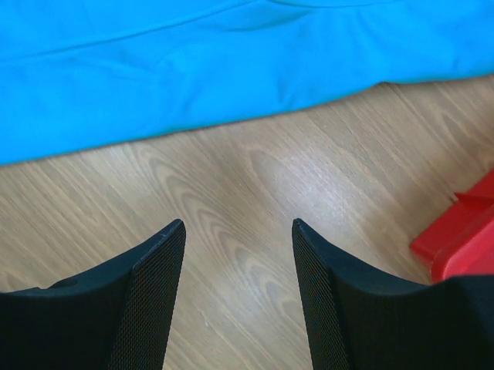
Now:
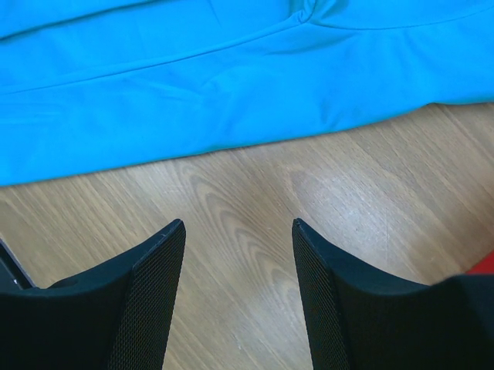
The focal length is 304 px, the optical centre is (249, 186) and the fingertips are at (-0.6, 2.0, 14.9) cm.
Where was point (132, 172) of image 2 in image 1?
[87, 156]
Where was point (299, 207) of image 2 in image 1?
[260, 186]
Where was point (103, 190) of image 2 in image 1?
[56, 176]
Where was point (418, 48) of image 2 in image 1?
[370, 27]
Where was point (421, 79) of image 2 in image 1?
[373, 59]
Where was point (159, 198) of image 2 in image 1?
[118, 182]
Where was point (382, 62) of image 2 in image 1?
[336, 40]
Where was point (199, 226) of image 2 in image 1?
[161, 209]
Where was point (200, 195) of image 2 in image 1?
[160, 178]
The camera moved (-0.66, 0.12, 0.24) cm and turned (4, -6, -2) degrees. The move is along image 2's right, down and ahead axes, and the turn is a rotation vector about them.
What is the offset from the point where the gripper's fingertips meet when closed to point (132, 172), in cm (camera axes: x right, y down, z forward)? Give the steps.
Same point in image 1: (87, 156)
Lens distortion: small
With the camera's turn undone = (87, 156) rotated by (-4, 6, 2) degrees = (127, 173)
Disparity in x = 127 - 132 = -5 px, too small to triangulate
Depth by eye ~ 27.6 cm
Right of the camera = (x - centre x) * depth / focal length = (132 - 249) * 27.6 / 304 = -10.6 cm
Down from the camera = (y - centre y) * depth / focal length = (172 - 186) * 27.6 / 304 = -1.3 cm
Offset = (right, down, depth) - fingertips = (-10.6, -1.3, 27.6) - (-0.6, 2.0, 14.9) = (-10.0, -3.3, 12.7) cm
Would closing now pinch that exact spot? no
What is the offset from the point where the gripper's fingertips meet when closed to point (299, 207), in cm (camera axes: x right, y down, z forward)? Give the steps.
Same point in image 1: (260, 186)
Lens distortion: small
With the camera's turn undone = (260, 186) rotated by (-4, 6, 2) degrees = (292, 208)
Disparity in x = 292 - 299 = -7 px, too small to triangulate
Depth by eye ~ 25.8 cm
Right of the camera = (x - centre x) * depth / focal length = (299 - 249) * 25.8 / 304 = 4.2 cm
Down from the camera = (y - centre y) * depth / focal length = (207 - 186) * 25.8 / 304 = 1.8 cm
Offset = (right, down, depth) - fingertips = (4.2, 1.8, 25.8) - (-0.6, 2.0, 14.9) = (4.8, -0.2, 10.9) cm
Would closing now pinch that exact spot? no
